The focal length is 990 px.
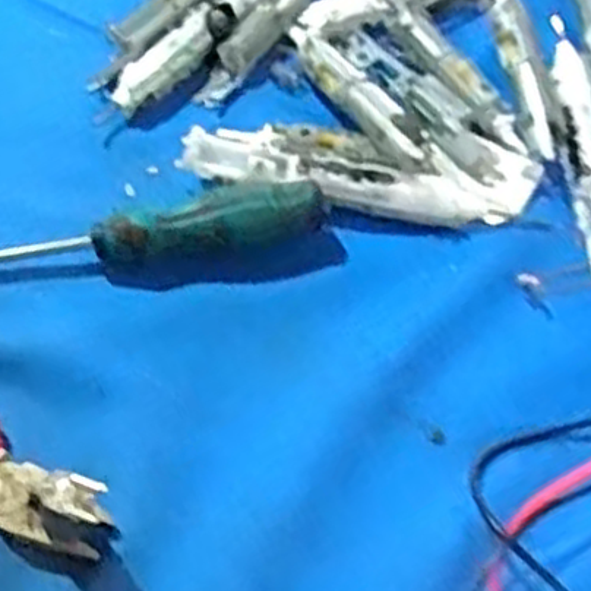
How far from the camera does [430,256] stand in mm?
490

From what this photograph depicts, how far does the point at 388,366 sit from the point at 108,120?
0.189m

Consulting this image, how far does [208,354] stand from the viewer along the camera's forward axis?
44.9 cm

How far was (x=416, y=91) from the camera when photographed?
1.740 feet

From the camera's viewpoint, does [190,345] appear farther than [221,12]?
No

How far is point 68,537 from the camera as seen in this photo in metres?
0.397

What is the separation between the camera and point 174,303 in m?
0.462

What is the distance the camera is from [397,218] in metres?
0.494

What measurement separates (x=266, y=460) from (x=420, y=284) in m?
0.116

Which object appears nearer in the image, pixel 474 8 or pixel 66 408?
pixel 66 408

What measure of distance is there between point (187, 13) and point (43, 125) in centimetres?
10.0

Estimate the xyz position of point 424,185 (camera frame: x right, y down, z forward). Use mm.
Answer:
(60, -53, 491)

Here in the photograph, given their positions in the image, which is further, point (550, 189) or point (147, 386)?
point (550, 189)

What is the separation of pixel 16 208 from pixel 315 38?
185mm

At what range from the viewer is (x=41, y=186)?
19.50 inches

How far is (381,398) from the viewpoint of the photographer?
453 mm

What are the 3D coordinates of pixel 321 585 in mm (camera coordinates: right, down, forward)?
(9, 115, 410)

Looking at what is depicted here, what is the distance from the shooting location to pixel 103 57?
0.519m

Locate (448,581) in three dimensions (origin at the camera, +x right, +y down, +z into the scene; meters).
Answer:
(0.058, 0.113, 0.419)

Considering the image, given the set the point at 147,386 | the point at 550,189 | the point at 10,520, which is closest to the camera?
the point at 10,520

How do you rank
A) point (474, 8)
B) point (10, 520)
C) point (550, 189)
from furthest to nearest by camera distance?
point (474, 8)
point (550, 189)
point (10, 520)

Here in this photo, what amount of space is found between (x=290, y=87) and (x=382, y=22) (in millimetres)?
65

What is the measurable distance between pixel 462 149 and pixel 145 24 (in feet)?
0.585
